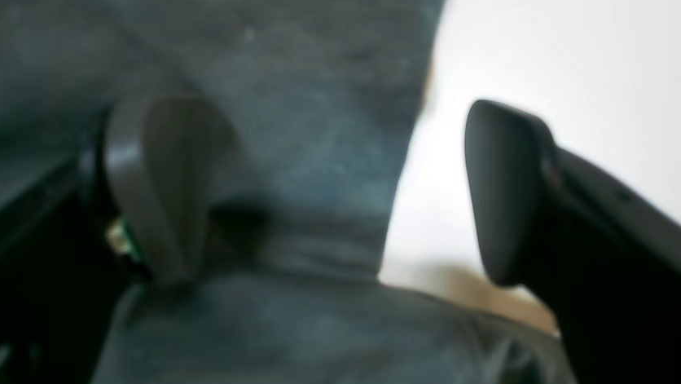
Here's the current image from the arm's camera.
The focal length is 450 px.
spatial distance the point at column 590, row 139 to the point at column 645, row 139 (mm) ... 20
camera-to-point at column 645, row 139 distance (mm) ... 139
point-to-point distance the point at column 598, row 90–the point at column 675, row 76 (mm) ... 25
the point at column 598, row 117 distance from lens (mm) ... 131
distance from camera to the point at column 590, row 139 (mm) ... 135
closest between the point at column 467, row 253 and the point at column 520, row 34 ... point at column 520, row 34
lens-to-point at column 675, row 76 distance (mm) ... 128
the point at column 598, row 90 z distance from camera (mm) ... 127
